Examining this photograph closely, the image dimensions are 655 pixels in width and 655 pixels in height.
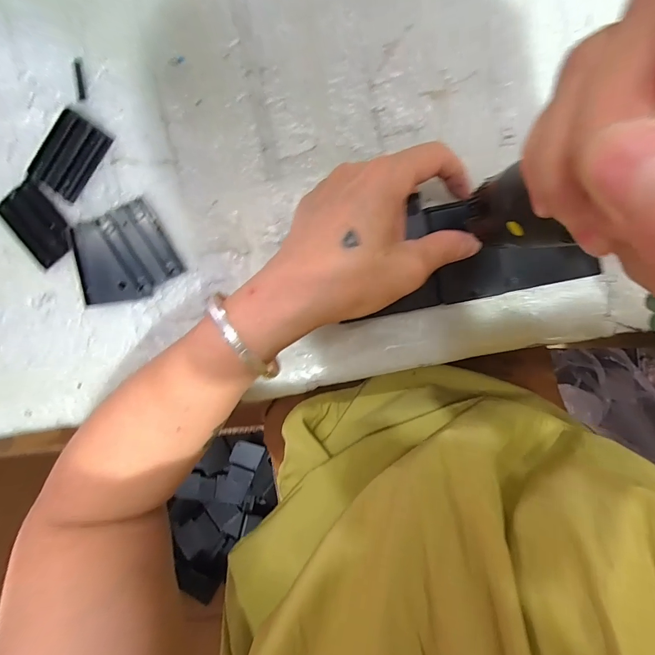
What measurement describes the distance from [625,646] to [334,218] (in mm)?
190

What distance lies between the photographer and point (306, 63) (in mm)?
231

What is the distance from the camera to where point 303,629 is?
15.8 cm

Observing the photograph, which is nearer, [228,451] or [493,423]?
[493,423]

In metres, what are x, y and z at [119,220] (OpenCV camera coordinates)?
(-0.137, -0.071, 0.244)

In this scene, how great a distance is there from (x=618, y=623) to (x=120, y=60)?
0.379 m

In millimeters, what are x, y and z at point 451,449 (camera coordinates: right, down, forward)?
(72, 70, 214)

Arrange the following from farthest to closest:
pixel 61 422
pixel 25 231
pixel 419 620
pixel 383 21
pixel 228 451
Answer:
pixel 228 451 > pixel 61 422 > pixel 25 231 > pixel 383 21 > pixel 419 620

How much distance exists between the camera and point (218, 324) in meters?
0.183

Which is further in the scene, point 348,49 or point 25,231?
point 25,231

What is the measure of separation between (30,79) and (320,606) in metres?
0.355

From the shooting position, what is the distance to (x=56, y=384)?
273 mm

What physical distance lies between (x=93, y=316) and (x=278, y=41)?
0.224m

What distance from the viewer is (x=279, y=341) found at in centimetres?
18.0

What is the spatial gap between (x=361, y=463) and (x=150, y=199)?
9.63 inches

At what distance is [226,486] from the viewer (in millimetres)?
914

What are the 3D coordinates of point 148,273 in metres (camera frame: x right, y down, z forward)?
(-0.122, -0.037, 0.252)

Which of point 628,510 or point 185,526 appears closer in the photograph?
point 628,510

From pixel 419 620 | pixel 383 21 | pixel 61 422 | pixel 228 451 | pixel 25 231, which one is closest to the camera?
pixel 419 620

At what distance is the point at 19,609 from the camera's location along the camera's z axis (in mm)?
187

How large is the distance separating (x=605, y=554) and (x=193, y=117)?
12.50 inches

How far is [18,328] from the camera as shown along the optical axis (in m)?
0.270

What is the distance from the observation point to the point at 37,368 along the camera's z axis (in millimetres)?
270
